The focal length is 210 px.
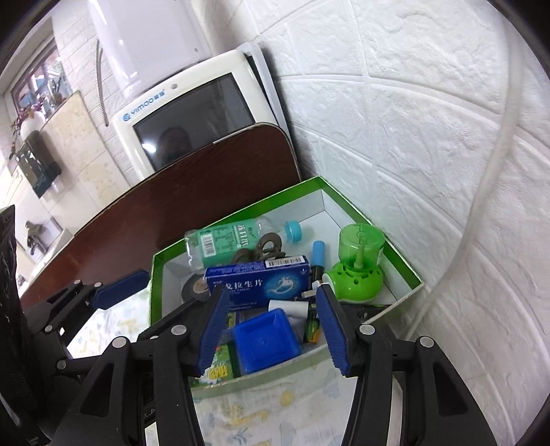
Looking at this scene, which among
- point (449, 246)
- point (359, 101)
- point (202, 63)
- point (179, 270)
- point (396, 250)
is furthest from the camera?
point (179, 270)

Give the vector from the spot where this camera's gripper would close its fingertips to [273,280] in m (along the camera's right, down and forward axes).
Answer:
(-0.001, 0.009, 0.080)

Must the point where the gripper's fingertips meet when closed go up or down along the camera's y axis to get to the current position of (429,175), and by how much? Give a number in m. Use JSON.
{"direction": "up", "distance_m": 0.074}

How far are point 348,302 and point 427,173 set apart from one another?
5.43 inches

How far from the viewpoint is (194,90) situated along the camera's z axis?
0.222 meters

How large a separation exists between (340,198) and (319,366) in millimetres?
194

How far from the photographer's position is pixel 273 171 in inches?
10.76

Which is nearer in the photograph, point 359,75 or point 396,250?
point 359,75

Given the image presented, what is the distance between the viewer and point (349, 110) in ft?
0.485

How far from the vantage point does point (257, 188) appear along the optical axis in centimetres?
28.2

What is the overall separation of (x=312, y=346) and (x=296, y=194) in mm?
198

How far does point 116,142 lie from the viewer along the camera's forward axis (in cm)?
55.1

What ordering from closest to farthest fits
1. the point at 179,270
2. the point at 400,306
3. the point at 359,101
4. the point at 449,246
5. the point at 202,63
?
the point at 449,246 → the point at 359,101 → the point at 400,306 → the point at 202,63 → the point at 179,270

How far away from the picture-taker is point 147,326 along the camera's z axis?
275 mm

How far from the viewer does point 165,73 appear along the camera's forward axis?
214 millimetres

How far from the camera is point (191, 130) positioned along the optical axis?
0.813 feet

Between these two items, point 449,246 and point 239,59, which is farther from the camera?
point 239,59

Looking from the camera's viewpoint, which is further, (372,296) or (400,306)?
(372,296)

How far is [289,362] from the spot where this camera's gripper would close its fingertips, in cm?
6.3

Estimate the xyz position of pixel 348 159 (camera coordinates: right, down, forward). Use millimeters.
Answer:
(74, -76, 193)

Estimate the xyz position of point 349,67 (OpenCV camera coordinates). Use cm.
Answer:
(5.6, -12.3, 11.2)

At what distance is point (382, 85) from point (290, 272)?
18.1 centimetres

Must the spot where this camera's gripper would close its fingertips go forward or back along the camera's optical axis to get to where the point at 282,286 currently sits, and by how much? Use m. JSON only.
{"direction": "forward", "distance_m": 0.084}

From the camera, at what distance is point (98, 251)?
0.827ft

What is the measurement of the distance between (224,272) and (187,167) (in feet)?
0.446

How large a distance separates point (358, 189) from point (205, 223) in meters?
0.206

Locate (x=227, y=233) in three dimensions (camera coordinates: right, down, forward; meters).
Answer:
(-0.055, -0.001, 0.247)
